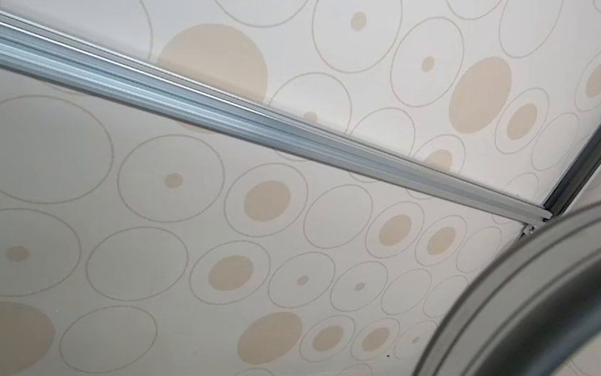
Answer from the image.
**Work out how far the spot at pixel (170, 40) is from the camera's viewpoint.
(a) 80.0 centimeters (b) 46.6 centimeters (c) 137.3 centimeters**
(b)

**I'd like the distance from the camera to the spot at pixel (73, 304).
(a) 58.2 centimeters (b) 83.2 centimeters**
(a)

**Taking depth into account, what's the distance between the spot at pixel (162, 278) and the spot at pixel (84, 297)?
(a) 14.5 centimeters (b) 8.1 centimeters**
(b)

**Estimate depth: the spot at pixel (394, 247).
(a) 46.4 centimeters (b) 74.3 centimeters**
(b)

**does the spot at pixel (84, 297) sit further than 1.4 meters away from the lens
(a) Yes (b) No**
(b)

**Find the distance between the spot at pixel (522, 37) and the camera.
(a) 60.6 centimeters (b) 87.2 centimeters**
(a)

